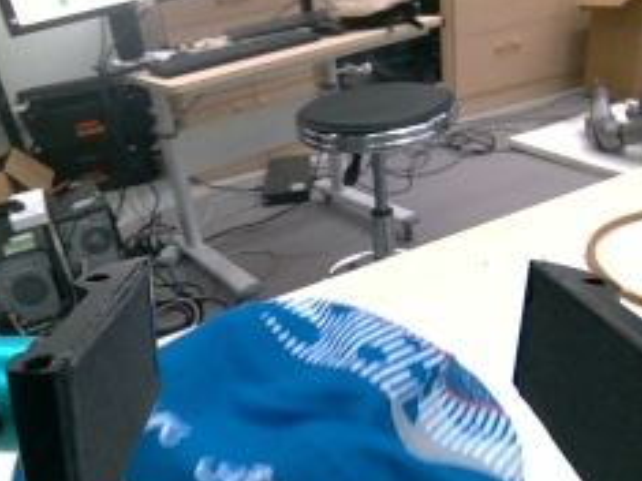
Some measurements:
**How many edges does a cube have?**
A cube has 12 edges.

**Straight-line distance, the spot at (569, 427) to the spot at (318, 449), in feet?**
0.3

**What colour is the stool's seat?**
Black

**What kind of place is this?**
It looks like a cluttered office or lab with desks, electronics and cables.

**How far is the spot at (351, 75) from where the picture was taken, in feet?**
8.6

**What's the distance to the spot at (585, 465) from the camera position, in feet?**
0.3

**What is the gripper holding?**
Nothing; its jaws are open

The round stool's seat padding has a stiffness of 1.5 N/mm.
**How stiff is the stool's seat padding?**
The stool's seat padding has a stiffness of 1.5 N/mm.

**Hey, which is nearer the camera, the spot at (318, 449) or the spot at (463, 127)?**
spot at (318, 449)

